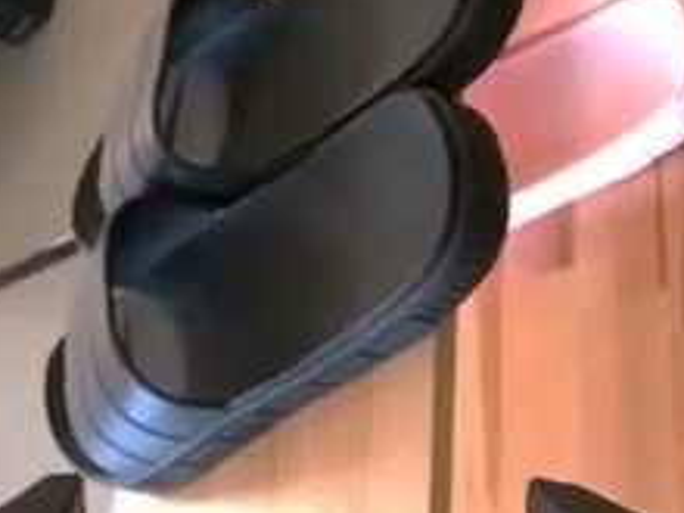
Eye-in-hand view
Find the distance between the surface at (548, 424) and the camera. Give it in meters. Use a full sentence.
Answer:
Along the camera's viewing axis, the surface at (548, 424) is 0.491 m out.
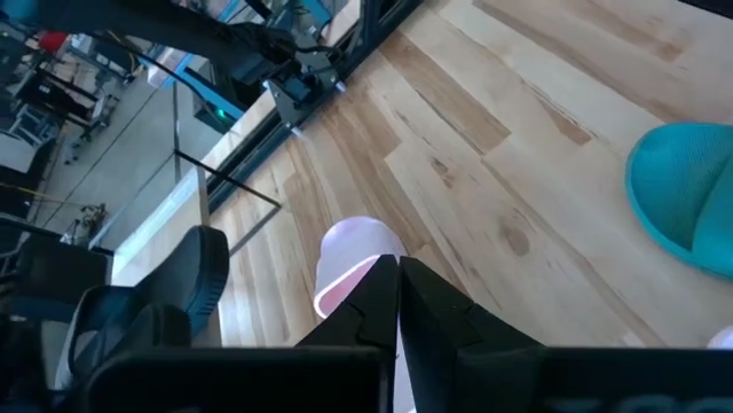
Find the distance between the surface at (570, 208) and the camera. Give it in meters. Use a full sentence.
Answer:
Along the camera's viewing axis, the surface at (570, 208) is 0.324 m out.
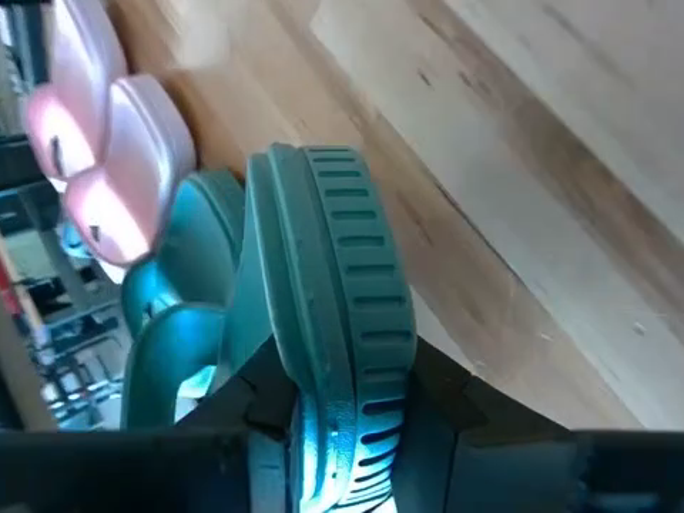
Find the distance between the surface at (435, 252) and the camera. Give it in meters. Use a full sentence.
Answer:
Along the camera's viewing axis, the surface at (435, 252) is 0.182 m out.
